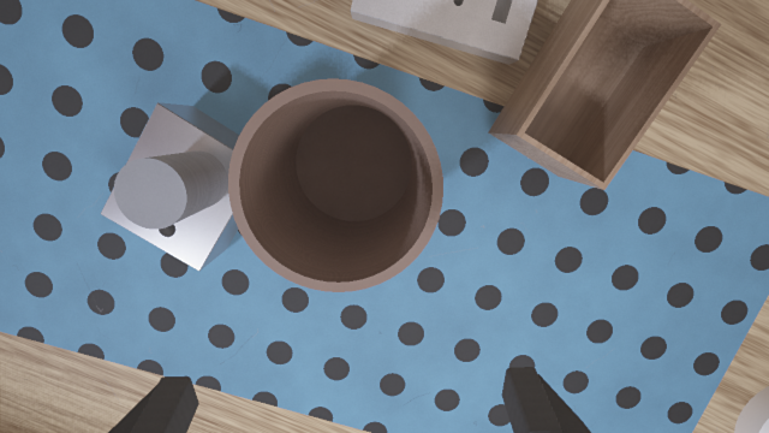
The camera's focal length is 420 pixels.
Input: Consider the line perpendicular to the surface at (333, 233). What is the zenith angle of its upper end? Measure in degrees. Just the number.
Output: 90
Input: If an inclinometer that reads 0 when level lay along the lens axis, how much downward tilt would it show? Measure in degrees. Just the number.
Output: 78
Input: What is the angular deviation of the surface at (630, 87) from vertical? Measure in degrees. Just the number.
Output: 0
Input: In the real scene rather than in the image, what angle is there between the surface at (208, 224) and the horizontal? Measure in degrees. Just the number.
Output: 0
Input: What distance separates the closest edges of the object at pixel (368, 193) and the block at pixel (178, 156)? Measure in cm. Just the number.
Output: 0.8
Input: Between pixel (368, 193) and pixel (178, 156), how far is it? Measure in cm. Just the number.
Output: 12.1
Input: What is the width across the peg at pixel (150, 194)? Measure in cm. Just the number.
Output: 3.3
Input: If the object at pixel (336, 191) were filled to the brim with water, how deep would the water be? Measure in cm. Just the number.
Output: 11.3
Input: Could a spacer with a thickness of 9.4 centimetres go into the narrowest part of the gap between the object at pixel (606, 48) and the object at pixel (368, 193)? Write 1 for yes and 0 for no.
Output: 0
